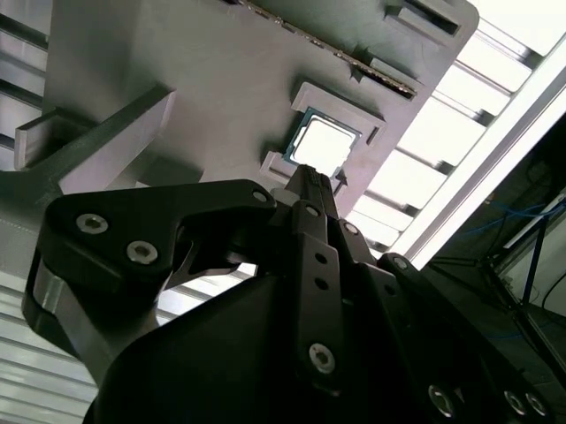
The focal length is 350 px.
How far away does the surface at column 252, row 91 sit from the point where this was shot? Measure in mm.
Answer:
214 mm
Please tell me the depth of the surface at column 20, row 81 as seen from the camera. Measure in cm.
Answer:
22.3 cm
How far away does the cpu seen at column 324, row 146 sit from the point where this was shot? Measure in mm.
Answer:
218 mm
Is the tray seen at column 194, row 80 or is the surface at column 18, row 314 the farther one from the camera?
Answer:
the surface at column 18, row 314
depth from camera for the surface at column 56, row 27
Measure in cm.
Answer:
20.0 cm
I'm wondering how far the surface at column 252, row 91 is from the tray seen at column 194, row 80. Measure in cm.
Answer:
3.6 cm
